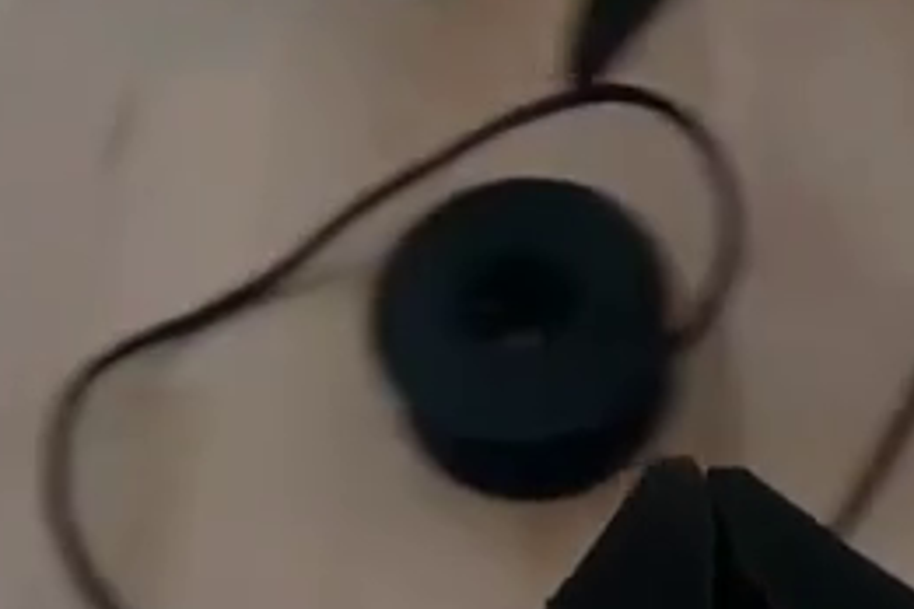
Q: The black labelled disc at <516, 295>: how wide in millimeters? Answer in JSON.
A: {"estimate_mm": 63}
